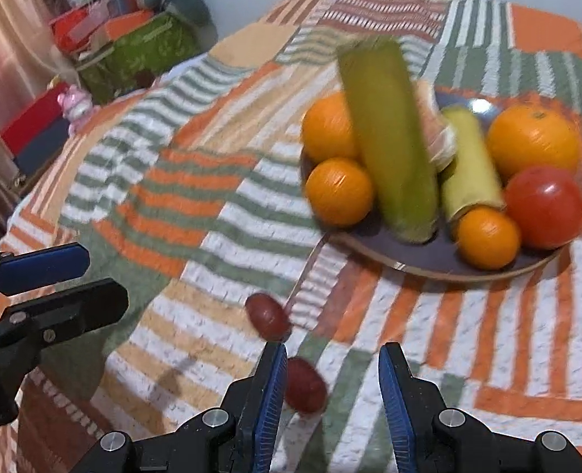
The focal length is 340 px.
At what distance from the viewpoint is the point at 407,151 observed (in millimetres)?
161

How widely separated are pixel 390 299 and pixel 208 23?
1.67m

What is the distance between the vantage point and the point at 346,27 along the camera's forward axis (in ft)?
1.41

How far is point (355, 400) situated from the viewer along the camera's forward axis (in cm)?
14.0

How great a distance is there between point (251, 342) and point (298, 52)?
0.38m

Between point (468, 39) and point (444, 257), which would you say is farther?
point (468, 39)

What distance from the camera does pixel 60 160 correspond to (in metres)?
0.36

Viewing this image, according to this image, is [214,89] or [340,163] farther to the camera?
[214,89]

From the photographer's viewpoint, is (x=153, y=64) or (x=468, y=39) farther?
(x=153, y=64)

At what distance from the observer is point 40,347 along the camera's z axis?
0.305 feet

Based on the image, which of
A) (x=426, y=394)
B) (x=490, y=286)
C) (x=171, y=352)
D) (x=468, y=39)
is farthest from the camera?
(x=468, y=39)

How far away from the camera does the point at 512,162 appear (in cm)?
17.5

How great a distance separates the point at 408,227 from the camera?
7.11 inches

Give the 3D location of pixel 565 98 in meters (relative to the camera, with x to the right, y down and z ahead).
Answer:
(0.268, -0.150, 0.246)

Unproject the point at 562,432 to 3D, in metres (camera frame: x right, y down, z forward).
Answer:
(0.126, 0.090, 0.104)

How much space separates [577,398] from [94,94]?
188.1 centimetres

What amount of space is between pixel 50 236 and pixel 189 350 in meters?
0.26

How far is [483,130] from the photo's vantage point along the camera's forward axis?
0.23 meters

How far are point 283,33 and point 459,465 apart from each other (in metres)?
0.53

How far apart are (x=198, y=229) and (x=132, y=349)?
9.3 cm

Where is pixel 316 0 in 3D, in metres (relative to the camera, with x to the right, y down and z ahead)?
(0.030, -0.397, 0.478)

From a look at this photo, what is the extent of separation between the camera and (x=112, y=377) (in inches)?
6.67

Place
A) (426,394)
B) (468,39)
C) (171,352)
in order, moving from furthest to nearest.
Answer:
(468,39) > (171,352) > (426,394)
